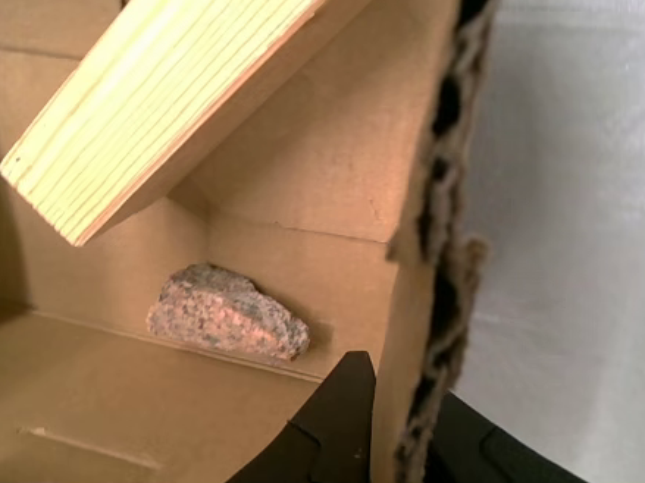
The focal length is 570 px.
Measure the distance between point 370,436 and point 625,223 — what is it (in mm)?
123

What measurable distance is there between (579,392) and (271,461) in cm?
15.2

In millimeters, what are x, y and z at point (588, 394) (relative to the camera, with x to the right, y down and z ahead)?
(86, 50, 181)

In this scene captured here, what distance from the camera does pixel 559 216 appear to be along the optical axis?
0.164 metres

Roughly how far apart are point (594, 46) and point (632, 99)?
0.057 ft

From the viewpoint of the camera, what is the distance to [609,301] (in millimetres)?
168

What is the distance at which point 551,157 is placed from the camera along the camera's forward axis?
0.524 ft

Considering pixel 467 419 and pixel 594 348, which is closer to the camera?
pixel 467 419

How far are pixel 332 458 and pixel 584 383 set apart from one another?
5.74 inches

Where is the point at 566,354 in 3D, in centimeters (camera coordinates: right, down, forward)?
(7.8, 3.6, 17.9)

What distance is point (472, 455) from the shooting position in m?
0.064

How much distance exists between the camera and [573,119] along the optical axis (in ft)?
0.510

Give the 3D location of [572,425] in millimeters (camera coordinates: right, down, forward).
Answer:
(84, 62, 187)

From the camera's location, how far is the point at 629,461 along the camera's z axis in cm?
18.6

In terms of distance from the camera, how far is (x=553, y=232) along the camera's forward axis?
0.545ft

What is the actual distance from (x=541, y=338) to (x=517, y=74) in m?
0.082

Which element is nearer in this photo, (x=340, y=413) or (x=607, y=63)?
(x=340, y=413)

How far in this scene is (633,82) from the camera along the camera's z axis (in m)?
0.149

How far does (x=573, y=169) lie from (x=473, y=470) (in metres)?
0.121

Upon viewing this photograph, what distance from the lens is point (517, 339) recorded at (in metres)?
0.186

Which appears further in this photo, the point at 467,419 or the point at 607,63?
the point at 607,63
